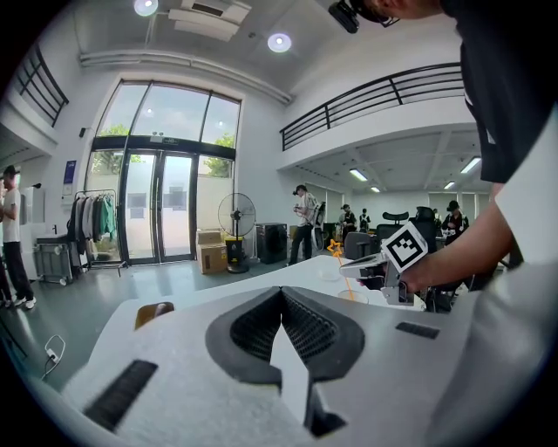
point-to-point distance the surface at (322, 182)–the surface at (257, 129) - 3.23 meters
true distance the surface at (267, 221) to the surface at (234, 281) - 2.05 meters
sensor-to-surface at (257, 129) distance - 3.35 meters
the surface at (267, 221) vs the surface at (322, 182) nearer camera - The surface at (267, 221)
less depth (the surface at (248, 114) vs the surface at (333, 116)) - The surface at (333, 116)
